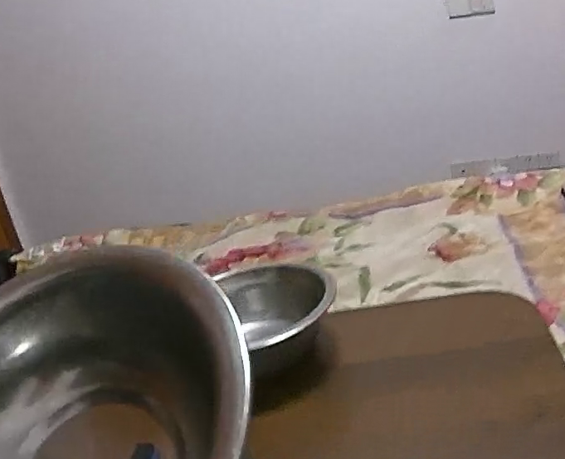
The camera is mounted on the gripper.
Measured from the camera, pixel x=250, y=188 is 2.22 m away.
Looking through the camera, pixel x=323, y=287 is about 0.41 m away.
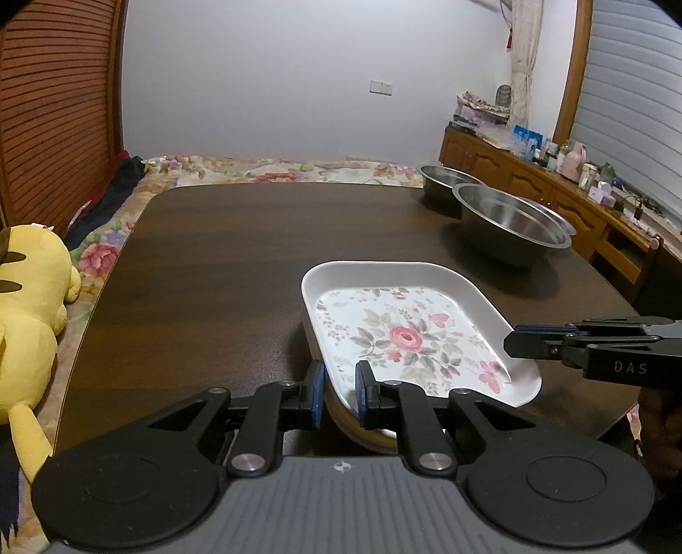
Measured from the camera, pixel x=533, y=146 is 1.47 m away.
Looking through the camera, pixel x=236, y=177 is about 1.16 m away.
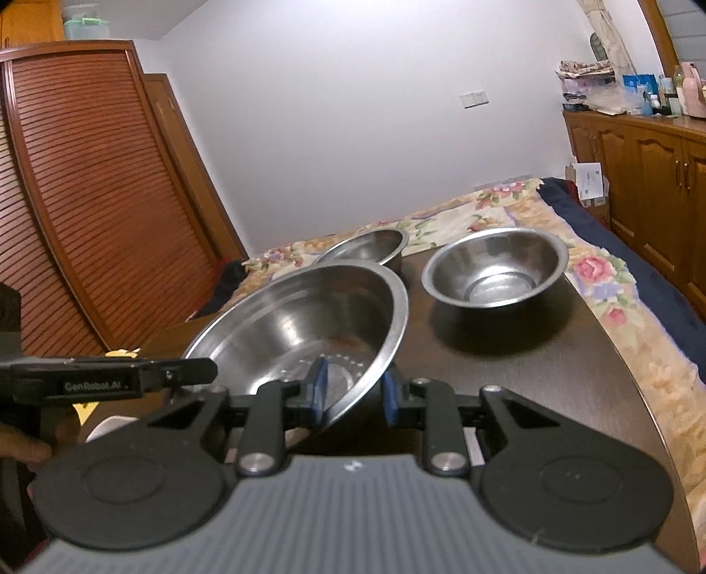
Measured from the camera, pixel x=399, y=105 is 1.75 m away.
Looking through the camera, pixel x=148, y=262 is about 1.04 m away.
